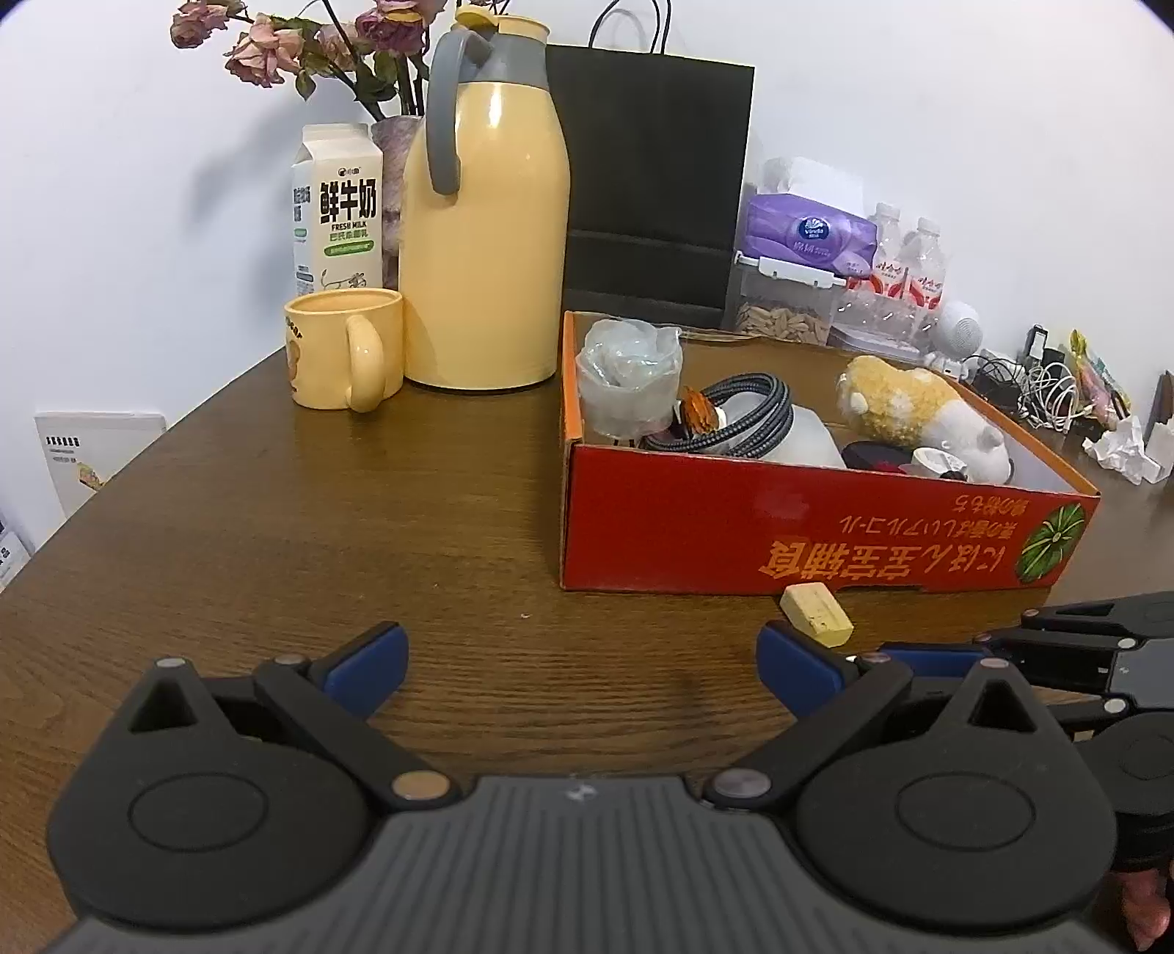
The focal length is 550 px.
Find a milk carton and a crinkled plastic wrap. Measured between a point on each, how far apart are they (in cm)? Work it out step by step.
Milk carton: pixel (336, 164), depth ≈ 39.3 cm
Crinkled plastic wrap: pixel (629, 362), depth ≈ 25.8 cm
Offset in the image plane ≈ 33.8 cm
Depth offset = 39.3 - 25.8 = 13.5 cm
Total distance = √(offset in the image plane² + depth offset²) = √(33.8² + 13.5²) = 36.4 cm
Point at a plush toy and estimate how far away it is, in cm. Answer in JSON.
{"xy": [907, 409], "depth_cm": 31.6}
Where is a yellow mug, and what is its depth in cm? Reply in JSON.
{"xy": [344, 339], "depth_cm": 34.7}
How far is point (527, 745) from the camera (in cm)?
16.6
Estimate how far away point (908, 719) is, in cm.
7.7
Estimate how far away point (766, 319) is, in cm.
51.7
